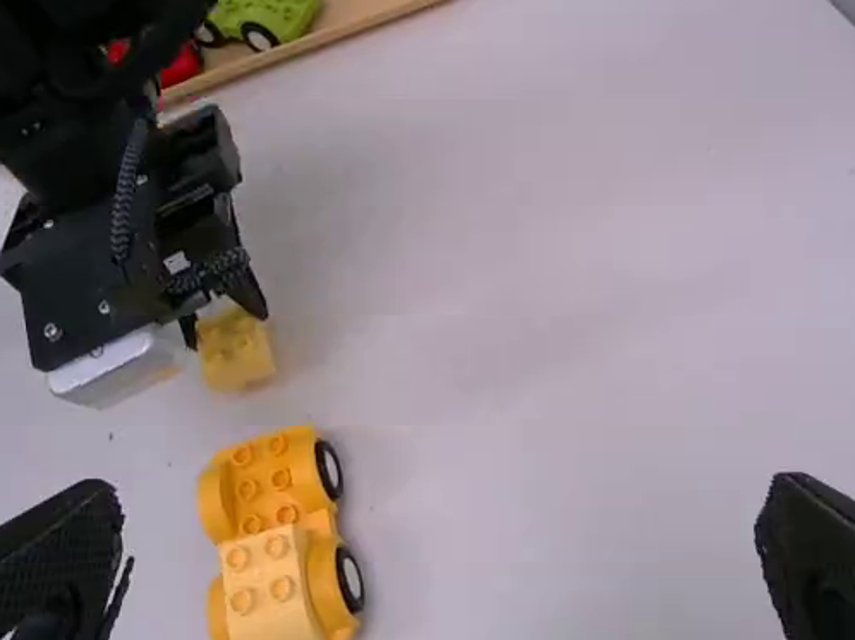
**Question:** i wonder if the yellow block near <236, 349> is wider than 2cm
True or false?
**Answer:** true

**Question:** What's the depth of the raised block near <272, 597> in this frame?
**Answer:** 25.8cm

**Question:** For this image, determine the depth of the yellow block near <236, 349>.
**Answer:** 33.3cm

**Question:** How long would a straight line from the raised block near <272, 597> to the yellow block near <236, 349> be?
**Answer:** 12.1cm

